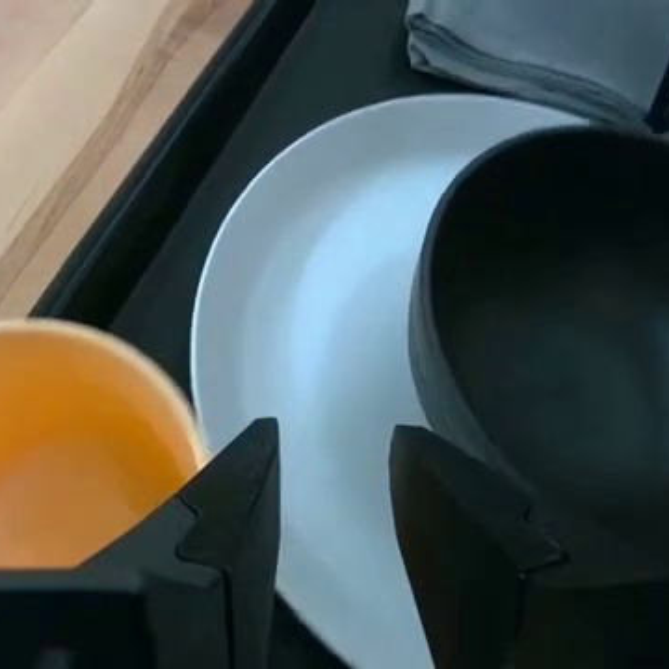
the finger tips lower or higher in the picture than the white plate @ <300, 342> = lower
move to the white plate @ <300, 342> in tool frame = left 0.4 cm, down 2.6 cm and forward 12.4 cm
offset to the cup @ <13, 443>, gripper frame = left 9.6 cm, down 4.1 cm and forward 7.2 cm
